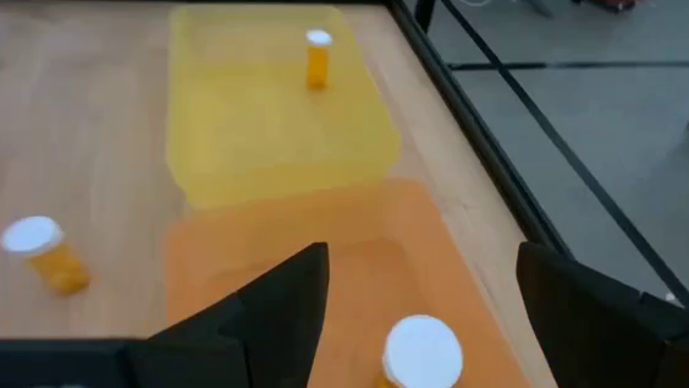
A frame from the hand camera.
If the image is rotated 180 degrees, which side of the white cap @ (422, 358) does the bottle @ (33, 236) end up on: right or left?
=> right
Using the usual image convention with the origin at the top-left corner, which has a greater row index: the bottle @ (33, 236) or the white cap @ (422, 358)?
=> the white cap
Which piece, left or right, would the white cap @ (422, 358) land in if the picture were sliced top to bottom at a point between the bottle @ (33, 236) and the white cap @ (422, 358)?
=> right
